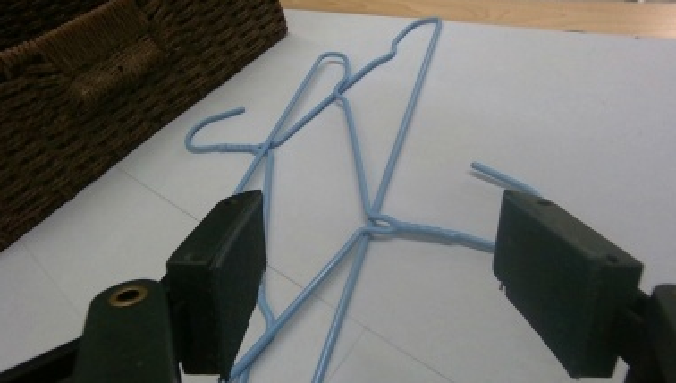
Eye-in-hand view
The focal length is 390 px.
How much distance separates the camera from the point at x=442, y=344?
177 mm
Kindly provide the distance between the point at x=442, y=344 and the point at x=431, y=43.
277 mm
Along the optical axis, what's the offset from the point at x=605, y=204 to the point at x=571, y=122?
47 mm
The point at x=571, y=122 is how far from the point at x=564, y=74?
57 mm
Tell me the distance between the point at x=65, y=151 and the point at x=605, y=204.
393 mm
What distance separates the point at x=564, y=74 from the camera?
285 mm
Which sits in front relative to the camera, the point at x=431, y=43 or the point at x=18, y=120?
the point at x=18, y=120
